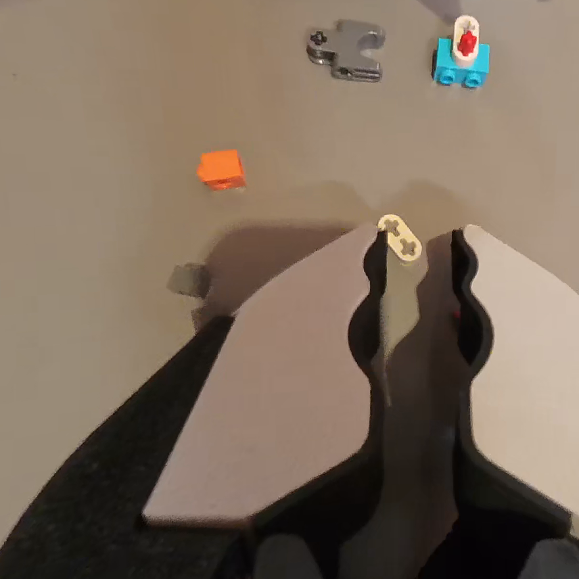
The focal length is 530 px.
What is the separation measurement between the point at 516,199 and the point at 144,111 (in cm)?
11.3

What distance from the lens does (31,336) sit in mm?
160

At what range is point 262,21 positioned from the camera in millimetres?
170

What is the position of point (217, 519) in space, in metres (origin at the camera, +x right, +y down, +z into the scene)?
(-0.007, 0.027, 0.069)

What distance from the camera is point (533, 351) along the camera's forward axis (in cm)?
8.2

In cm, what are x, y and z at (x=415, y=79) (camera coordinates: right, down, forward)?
(4.1, -6.7, 16.0)

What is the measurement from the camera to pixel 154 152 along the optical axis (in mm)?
166

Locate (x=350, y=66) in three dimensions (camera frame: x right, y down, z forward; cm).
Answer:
(2.0, -6.7, 15.6)

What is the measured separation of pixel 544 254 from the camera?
0.144 m

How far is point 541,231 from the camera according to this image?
0.145 meters

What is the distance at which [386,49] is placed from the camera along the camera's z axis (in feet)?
0.534

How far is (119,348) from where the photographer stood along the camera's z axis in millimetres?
156

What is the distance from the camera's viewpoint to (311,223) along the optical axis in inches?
6.13
